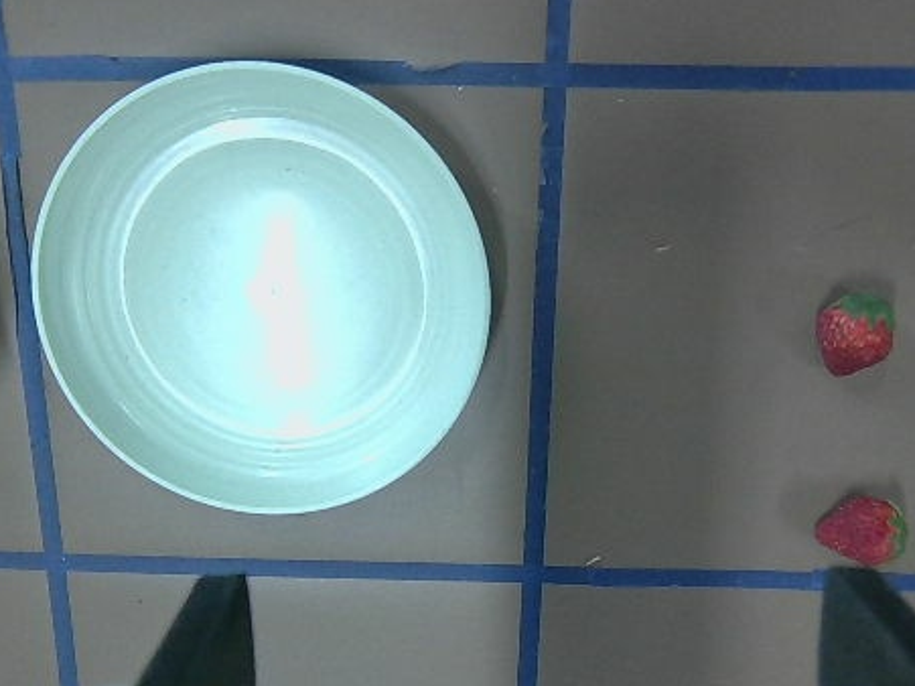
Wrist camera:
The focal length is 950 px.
How far is the plate at (262,287) laterally from where the fingertips are?
A) 10.9 cm right
B) 10.9 cm left
B

How far do the fingertips need to slide left or right to match up with the small red strawberry at (863,526)?
A) 16.5 cm left
B) 16.5 cm right
B

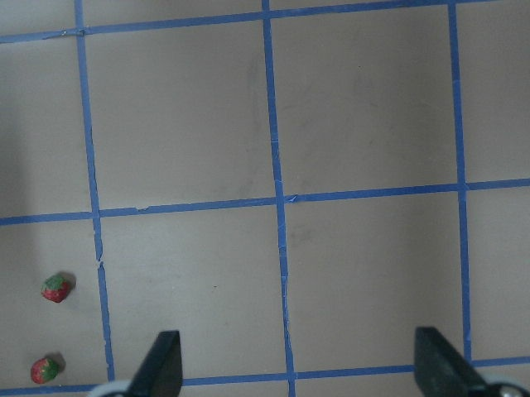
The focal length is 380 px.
How far is the small red strawberry at (55,287) laterally from where the fingertips are?
A) 28.7 cm right
B) 28.7 cm left
B

